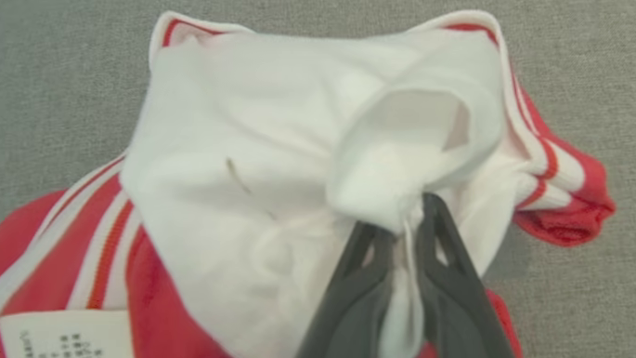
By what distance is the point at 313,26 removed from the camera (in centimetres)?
22.7

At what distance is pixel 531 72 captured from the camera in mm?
196

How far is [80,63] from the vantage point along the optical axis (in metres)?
0.25

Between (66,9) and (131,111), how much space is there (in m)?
0.09

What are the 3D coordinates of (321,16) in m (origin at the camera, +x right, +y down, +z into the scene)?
(0.002, -0.081, 0.229)

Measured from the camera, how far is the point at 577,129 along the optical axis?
0.599ft

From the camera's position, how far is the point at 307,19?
229 mm

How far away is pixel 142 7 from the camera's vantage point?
25.6cm

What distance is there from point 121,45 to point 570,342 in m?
0.25

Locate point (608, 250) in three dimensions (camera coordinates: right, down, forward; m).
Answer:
(0.114, 0.028, 0.163)

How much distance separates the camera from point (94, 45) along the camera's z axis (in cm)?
25.3

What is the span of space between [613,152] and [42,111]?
0.885 feet

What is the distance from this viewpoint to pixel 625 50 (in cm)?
19.2
